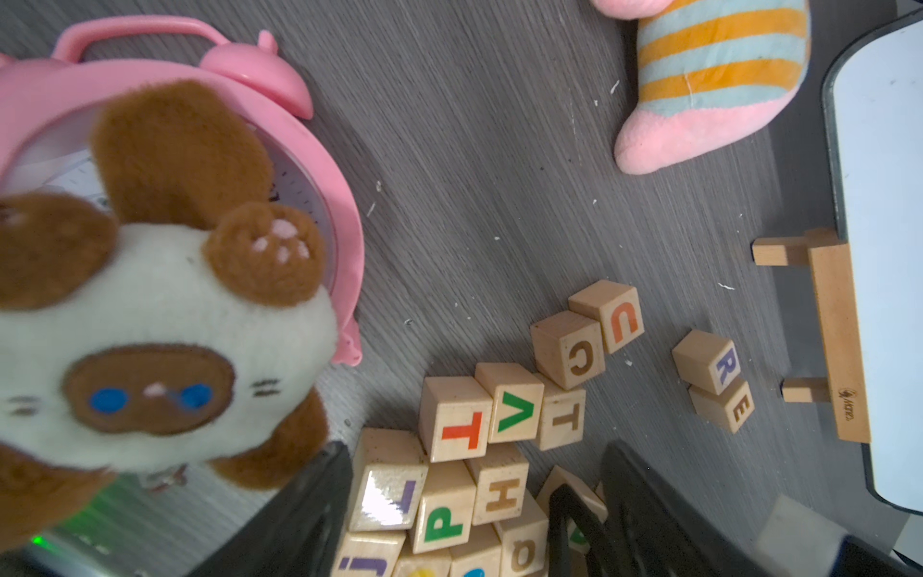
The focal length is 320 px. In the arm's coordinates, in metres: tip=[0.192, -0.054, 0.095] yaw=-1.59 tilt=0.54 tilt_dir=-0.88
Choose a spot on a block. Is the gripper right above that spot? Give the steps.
Block: at (456, 403)
Where the gripper would land: (403, 362)
Offset right in the image ≈ 0.018 m
Offset up in the image ≈ -0.013 m
Image right, in the arm's axes = (cos(yaw), sin(yaw)) = (cos(-1.59), sin(-1.59)) = (-0.019, -1.000)
Image up, in the arm's axes = (-sin(yaw), cos(yaw)) = (1.000, -0.019)
Move = offset right · image right + offset up · image up = 0.018 · (-0.019, -1.000) + (-0.013) · (1.000, -0.019) = (-0.013, -0.018) m
New position = tip + move = (0.192, -0.054) + (-0.013, -0.018) = (0.179, -0.072) m
Distance to move = √((-0.013)² + (-0.018)²) = 0.022 m
Lined up (within 0.02 m)? 0.022 ≥ 0.02, so no
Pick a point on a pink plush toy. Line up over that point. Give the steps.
Pink plush toy: at (722, 53)
Where the gripper would land: (403, 362)
Offset right in the image ≈ 0.132 m
Offset up in the image ≈ 0.138 m
Image right, in the arm's axes = (cos(yaw), sin(yaw)) = (cos(-1.59), sin(-1.59)) = (-0.019, -1.000)
Image up, in the arm's axes = (-sin(yaw), cos(yaw)) = (1.000, -0.019)
Move = offset right · image right + offset up · image up = 0.132 · (-0.019, -1.000) + 0.138 · (1.000, -0.019) = (0.135, -0.135) m
New position = tip + move = (0.192, -0.054) + (0.135, -0.135) = (0.327, -0.189) m
Distance to move = √(0.135² + (-0.135)²) = 0.191 m
Lined up before moving (within 0.02 m)? 0.191 ≥ 0.02, so no
